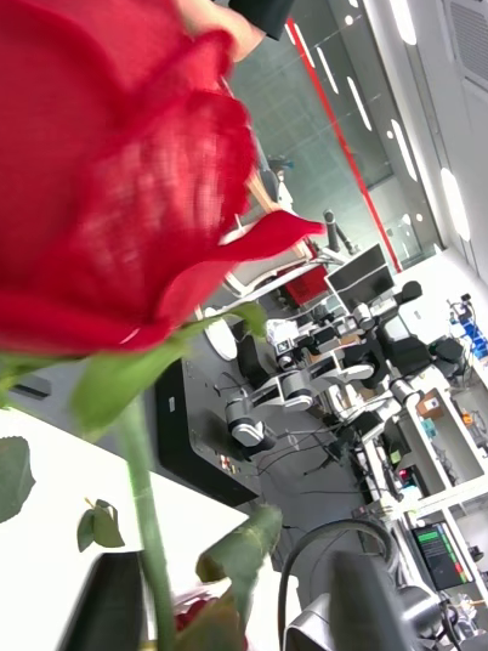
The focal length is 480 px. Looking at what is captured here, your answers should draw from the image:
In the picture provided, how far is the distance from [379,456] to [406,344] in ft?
5.173

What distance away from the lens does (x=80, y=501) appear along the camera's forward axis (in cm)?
60.5

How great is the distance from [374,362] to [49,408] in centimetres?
154.2

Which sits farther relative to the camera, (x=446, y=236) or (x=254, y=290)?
(x=446, y=236)

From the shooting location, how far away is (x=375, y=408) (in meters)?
2.277

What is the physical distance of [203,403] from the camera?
8.461 feet

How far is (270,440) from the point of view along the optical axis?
2.718m

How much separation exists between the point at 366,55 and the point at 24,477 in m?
6.309

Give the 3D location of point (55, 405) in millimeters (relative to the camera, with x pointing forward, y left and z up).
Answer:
(1789, 715, -301)

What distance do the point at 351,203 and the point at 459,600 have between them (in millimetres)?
5140

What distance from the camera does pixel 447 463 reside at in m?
5.596

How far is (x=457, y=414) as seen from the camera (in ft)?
18.882

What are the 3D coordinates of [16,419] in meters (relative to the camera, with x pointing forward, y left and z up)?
(0.575, 0.278, -0.115)

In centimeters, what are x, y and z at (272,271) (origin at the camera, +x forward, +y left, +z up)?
(339.1, -20.1, 38.4)

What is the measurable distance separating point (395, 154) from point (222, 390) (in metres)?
4.872

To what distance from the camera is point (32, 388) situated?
172.9 centimetres

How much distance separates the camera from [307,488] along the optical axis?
13.407 feet

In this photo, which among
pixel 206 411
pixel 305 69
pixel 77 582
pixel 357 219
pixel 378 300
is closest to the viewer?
pixel 77 582

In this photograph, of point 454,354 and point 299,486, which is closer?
point 454,354

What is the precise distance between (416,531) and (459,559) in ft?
0.955

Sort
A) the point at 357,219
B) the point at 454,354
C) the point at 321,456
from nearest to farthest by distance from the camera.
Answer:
the point at 454,354 < the point at 321,456 < the point at 357,219

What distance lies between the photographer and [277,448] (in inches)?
151.90

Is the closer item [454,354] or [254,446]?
[454,354]
